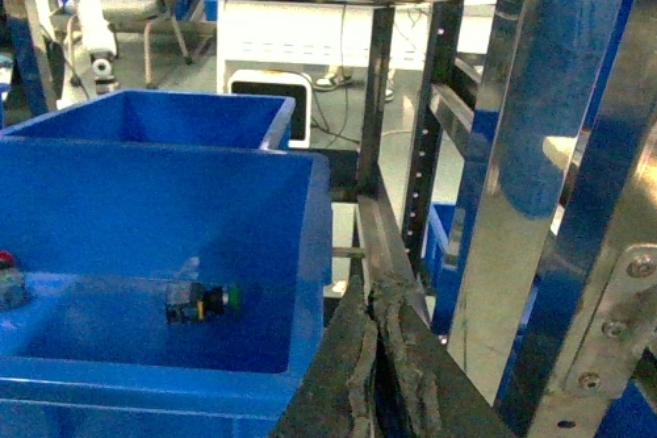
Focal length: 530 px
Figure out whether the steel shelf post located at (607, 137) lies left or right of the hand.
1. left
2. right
2
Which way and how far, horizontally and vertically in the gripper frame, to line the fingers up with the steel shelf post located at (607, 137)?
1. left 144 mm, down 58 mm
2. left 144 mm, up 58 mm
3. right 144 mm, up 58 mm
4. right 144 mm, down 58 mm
4
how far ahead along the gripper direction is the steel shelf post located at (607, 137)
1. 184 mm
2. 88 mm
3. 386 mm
1
